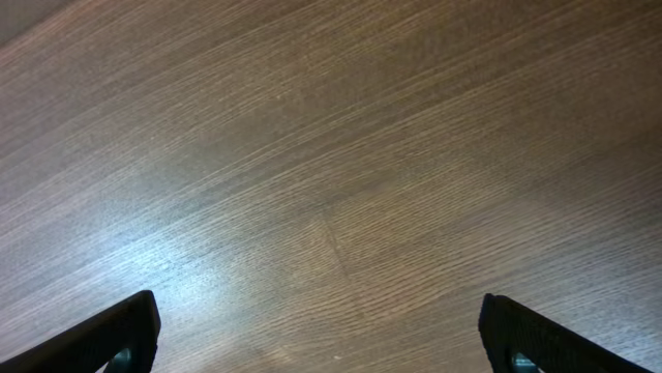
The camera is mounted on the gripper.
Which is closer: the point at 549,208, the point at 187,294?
The point at 549,208.
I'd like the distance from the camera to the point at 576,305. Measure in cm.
25.3 centimeters.
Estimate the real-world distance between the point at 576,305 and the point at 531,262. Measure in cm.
4.5 centimeters.
